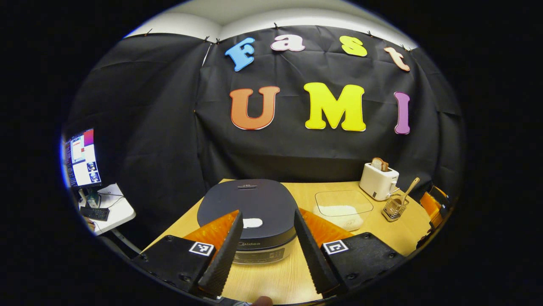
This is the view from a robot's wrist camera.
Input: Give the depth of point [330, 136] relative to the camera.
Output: 65.5 centimeters
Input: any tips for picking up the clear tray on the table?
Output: grip it gently by its edge and keep it level so it doesn't slip or crack.
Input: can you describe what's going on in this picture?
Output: a two-fingered gripper is reaching over a wooden table towards a dark, rounded appliance, with a white toaster and a clear tray off to the right. behind the table hangs a black curtain with big colourful letters spelling "fast umi". a screen and keyboard sit on a white desk at the left.
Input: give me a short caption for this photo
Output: gripper at a table of kitchen items
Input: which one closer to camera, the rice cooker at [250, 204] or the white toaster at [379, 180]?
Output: the rice cooker
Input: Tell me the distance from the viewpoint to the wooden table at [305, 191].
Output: 65.7 centimeters
